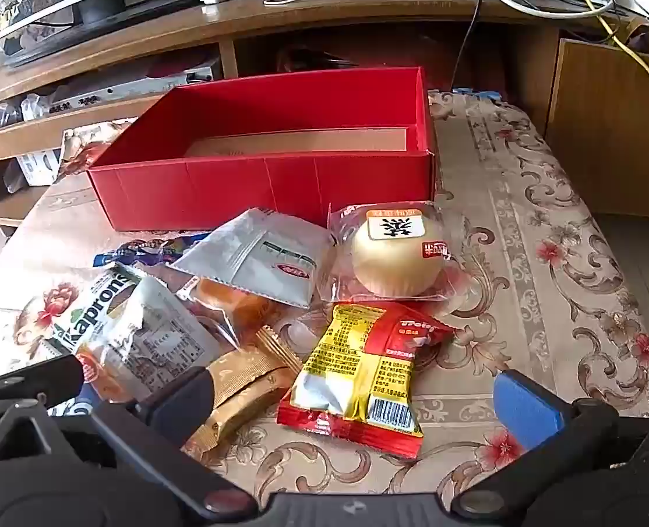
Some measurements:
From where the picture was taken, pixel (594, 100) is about 41.2 centimetres away.
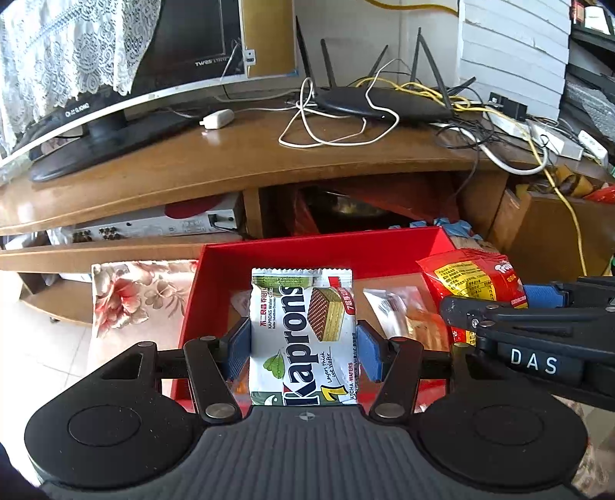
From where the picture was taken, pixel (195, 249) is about 34.5 centimetres away.
